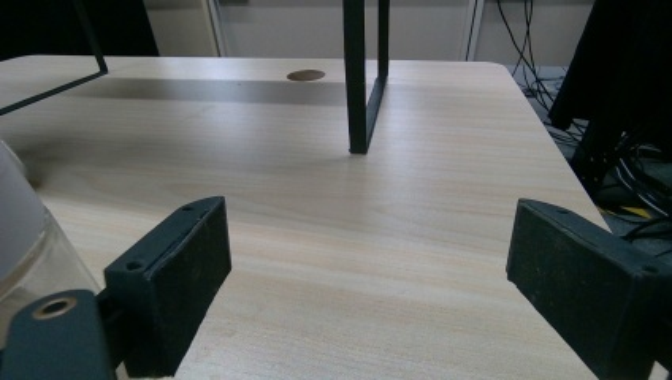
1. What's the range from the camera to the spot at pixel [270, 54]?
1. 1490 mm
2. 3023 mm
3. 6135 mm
1.
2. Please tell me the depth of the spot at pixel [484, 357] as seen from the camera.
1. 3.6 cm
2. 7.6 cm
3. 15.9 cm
3.
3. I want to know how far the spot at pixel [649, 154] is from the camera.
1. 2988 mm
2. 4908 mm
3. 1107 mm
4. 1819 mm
3.
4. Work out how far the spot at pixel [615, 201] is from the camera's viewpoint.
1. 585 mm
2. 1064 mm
2.
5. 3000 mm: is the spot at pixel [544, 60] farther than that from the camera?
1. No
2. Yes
1.
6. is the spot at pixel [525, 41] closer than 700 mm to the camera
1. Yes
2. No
2.
